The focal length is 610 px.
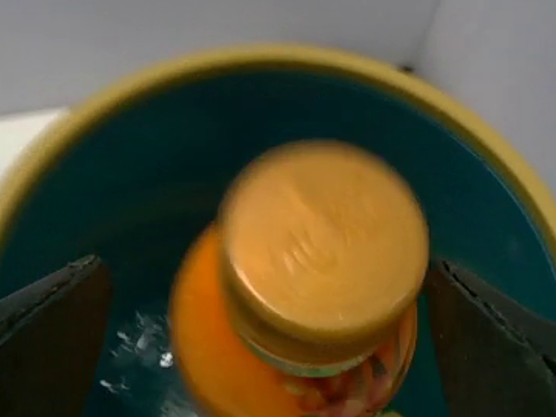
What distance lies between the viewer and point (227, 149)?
1.085ft

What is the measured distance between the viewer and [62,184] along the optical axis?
0.268m

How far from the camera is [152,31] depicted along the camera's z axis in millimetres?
539

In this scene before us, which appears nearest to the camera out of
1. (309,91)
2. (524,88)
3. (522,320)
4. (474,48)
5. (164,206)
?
(522,320)

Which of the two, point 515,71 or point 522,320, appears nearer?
point 522,320

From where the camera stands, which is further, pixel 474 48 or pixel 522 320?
pixel 474 48

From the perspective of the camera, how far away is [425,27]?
24.37 inches

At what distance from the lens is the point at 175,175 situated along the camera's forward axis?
330mm

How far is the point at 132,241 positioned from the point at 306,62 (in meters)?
0.142

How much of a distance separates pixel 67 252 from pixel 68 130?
2.60 inches

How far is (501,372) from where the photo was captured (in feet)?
0.323

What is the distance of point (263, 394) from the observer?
147mm

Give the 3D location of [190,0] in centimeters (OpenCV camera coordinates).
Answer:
(-7.5, -17.9, 52.0)

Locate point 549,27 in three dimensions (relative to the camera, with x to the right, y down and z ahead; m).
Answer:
(0.201, -0.135, 0.440)

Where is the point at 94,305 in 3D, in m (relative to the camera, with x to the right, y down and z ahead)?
(-0.043, 0.023, 0.143)

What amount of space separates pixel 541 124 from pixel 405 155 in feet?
0.717

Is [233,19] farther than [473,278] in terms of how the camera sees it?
Yes

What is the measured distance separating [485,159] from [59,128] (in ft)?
0.620

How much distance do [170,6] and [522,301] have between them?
38.5 cm

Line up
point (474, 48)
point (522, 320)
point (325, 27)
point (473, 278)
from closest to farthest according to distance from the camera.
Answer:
point (522, 320), point (473, 278), point (474, 48), point (325, 27)

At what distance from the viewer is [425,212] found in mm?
328

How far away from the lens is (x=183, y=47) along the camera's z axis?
0.565 metres
